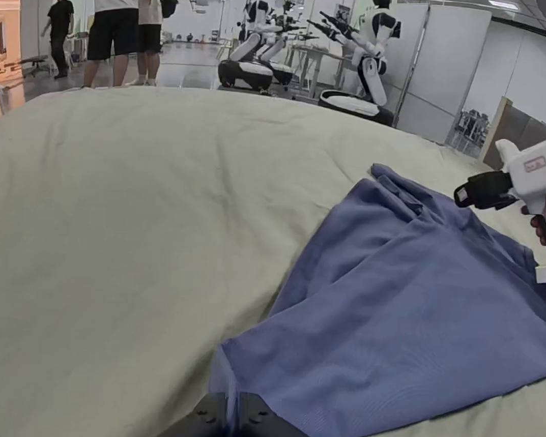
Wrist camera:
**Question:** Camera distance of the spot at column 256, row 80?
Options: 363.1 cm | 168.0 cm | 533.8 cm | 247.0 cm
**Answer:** 363.1 cm

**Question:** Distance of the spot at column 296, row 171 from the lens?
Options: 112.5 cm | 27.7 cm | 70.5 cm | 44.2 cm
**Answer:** 44.2 cm

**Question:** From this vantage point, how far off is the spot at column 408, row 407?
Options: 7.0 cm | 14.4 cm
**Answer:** 14.4 cm

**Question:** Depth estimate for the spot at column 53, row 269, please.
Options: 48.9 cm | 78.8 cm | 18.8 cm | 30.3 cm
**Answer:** 18.8 cm

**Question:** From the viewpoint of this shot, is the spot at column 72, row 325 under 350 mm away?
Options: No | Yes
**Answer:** Yes

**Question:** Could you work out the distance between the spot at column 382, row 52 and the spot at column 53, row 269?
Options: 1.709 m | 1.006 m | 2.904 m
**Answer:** 2.904 m

